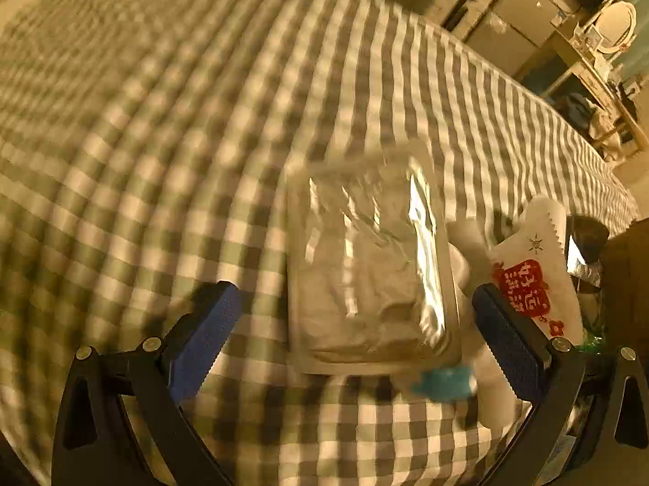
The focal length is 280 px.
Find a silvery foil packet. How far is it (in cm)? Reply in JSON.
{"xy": [370, 278], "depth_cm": 9.8}
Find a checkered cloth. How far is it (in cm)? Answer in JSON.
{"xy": [164, 86], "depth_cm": 11.9}
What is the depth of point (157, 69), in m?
0.12
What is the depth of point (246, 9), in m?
0.16
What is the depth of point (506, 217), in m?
0.18
